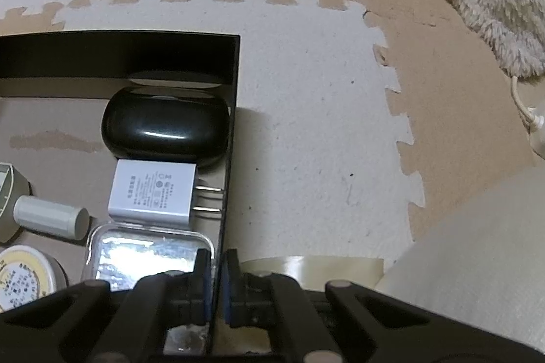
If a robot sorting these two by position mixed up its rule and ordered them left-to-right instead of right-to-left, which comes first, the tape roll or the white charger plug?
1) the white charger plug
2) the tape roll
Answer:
1) the white charger plug
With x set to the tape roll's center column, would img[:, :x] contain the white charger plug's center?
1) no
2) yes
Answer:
2) yes
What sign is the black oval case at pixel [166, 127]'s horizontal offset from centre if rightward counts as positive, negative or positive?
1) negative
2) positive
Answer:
1) negative
